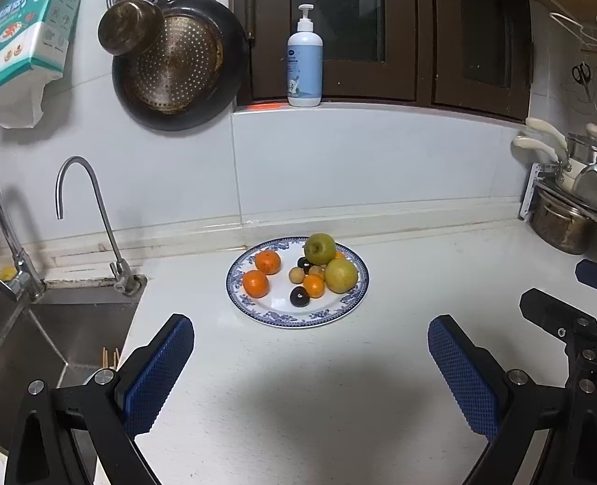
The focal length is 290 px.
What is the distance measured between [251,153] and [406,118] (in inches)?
11.23

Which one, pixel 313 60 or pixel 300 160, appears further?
pixel 300 160

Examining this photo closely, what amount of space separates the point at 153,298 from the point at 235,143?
0.284 m

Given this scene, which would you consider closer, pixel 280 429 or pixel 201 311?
pixel 280 429

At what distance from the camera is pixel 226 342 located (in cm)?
33.8

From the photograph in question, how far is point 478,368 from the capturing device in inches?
2.71

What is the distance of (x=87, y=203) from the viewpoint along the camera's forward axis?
1.446ft

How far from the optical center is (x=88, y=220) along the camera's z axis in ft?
1.505

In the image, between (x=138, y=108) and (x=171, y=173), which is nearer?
(x=138, y=108)

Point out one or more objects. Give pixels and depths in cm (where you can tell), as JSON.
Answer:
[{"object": "blue-rimmed white plate", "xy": [267, 315], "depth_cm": 36.4}, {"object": "steel sink", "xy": [12, 338]}, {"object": "soap bottle", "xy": [305, 59], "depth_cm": 38.7}]

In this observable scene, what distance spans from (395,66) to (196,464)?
684 millimetres

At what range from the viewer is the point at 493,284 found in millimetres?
401

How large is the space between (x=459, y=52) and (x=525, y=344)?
0.583 metres

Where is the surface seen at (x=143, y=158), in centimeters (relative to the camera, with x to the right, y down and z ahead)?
(-26.9, -14.2, 42.5)

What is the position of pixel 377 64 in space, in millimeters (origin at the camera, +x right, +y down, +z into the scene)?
(151, -343, 457)

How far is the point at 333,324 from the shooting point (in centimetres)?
36.0

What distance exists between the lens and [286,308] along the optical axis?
1.263ft

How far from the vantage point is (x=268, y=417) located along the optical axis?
25.0cm
